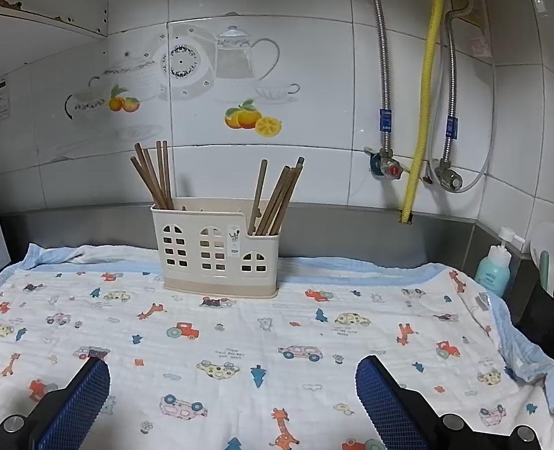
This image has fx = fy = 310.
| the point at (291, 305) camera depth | 46 cm |
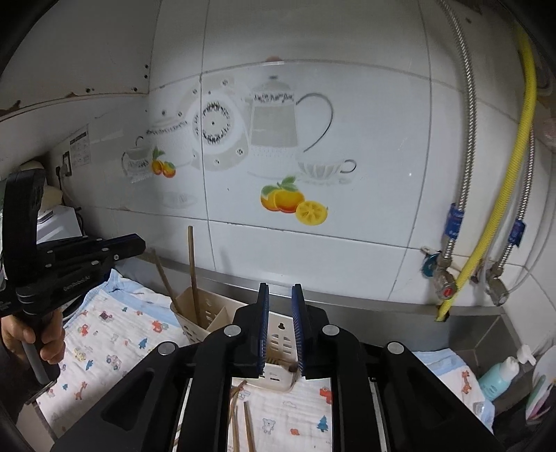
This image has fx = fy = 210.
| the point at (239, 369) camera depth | 6 cm |
